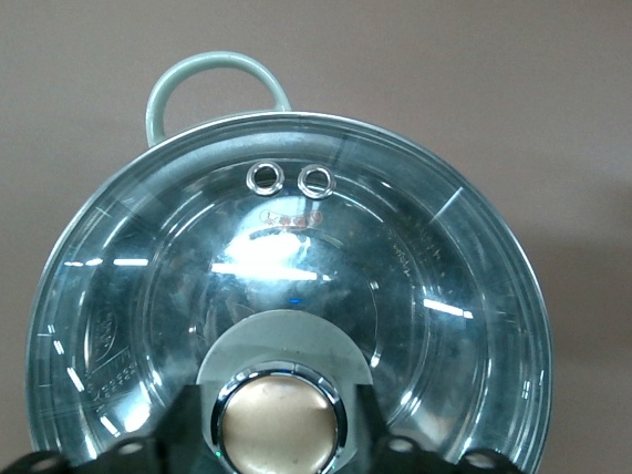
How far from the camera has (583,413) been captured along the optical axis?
1.133ft

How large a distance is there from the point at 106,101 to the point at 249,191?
18.6cm

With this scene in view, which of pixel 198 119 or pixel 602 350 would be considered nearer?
pixel 198 119

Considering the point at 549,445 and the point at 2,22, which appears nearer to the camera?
the point at 2,22

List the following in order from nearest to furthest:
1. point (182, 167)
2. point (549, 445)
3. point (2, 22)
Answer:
point (182, 167)
point (2, 22)
point (549, 445)

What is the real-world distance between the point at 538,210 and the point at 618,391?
0.160m

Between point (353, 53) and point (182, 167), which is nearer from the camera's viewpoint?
point (182, 167)

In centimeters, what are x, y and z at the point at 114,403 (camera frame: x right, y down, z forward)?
(-10.3, 8.5, 21.3)

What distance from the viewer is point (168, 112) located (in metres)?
0.322

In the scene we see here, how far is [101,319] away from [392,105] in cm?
24.9

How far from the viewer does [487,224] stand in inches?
7.53

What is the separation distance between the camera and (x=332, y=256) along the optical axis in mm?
217

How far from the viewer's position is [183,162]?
0.630 ft

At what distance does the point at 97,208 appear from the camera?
0.625ft

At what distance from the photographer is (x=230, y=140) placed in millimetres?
190

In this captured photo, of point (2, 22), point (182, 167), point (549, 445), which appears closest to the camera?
point (182, 167)

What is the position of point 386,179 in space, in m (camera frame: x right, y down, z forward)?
(0.033, -0.026, 0.199)

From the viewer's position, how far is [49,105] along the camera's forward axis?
31.7 centimetres

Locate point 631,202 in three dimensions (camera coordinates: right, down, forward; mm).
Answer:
(248, -27, 342)

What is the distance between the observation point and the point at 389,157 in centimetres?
19.2

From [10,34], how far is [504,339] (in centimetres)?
39.0

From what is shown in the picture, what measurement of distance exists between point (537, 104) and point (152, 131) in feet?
0.940

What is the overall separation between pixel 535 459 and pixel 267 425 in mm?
132
